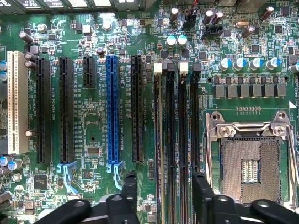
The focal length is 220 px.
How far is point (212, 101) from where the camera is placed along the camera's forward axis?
18.8cm

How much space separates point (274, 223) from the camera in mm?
91

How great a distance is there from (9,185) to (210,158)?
17.8 cm

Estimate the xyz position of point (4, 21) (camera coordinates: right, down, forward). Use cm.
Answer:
(-13.0, -8.1, 19.4)

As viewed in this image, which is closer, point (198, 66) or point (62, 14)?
point (198, 66)

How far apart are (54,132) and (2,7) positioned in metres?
0.115

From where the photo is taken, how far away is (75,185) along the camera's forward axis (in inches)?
7.36

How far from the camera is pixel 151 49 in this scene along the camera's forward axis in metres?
0.192

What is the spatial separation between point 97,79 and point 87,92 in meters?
0.014

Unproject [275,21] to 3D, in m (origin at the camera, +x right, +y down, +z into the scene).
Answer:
(0.110, -0.079, 0.192)

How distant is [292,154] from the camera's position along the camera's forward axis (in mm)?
183

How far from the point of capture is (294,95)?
0.188m

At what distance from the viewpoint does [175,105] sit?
0.188 meters

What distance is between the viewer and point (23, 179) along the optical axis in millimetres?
188

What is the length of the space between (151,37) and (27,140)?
141 mm

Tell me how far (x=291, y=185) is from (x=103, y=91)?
0.592ft

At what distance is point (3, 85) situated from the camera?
188 millimetres

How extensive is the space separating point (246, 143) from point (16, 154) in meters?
0.192

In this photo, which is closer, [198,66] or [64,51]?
[198,66]

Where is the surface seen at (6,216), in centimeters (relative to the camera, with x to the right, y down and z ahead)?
(-12.6, 9.2, 18.5)

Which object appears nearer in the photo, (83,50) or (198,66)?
(198,66)
